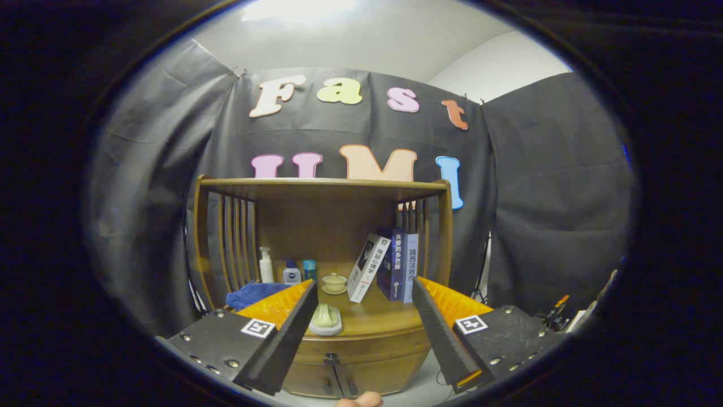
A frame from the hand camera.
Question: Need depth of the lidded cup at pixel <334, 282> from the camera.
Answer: about 54.0 centimeters

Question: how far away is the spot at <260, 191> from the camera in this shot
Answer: about 40.1 centimeters

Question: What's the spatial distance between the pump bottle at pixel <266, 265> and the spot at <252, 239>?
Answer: about 12.4 centimeters

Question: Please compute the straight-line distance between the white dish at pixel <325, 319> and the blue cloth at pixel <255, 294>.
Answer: about 21.8 centimeters

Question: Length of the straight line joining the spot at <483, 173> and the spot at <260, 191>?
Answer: about 109.8 centimeters

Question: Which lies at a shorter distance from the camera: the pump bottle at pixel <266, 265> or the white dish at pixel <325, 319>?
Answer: the white dish

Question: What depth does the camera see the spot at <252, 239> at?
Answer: about 57.1 centimeters

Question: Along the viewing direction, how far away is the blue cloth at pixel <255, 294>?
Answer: about 38.2 centimeters

